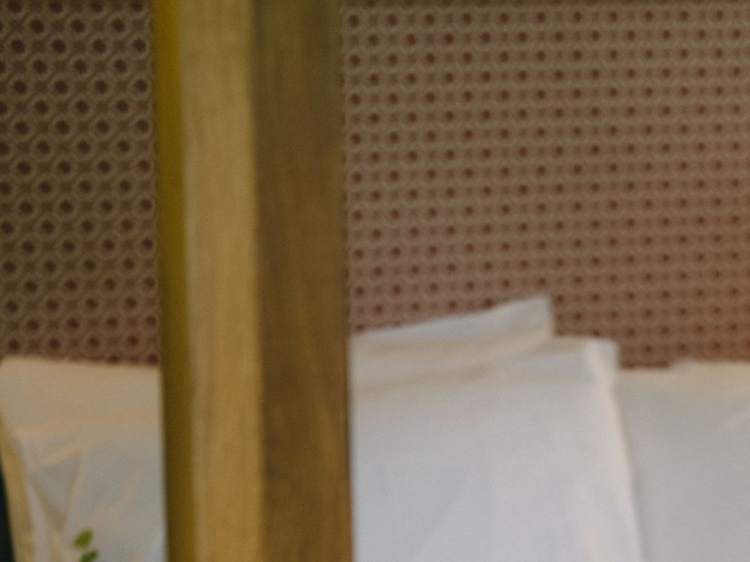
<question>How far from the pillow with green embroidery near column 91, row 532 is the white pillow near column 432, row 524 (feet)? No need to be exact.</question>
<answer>1 foot.</answer>
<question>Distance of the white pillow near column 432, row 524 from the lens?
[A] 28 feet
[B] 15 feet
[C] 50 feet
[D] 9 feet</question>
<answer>D</answer>
